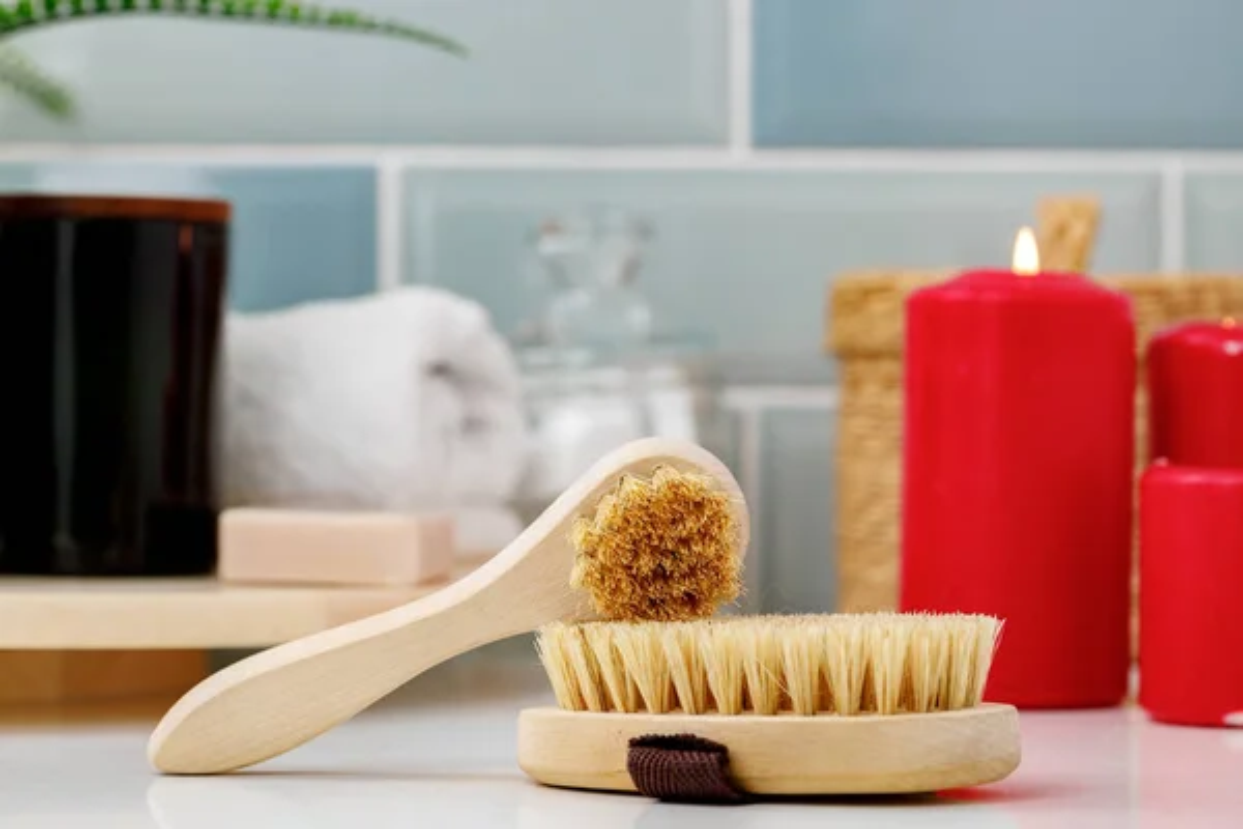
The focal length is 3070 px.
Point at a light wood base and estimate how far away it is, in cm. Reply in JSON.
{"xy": [784, 751], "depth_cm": 75.4}
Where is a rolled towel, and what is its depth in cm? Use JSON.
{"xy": [369, 405], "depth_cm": 102.7}
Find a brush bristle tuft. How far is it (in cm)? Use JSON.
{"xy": [773, 664], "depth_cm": 75.8}
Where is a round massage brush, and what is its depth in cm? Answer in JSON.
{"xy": [529, 585], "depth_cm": 79.5}
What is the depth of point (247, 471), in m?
1.044
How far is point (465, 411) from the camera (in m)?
1.060
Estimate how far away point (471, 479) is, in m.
1.056
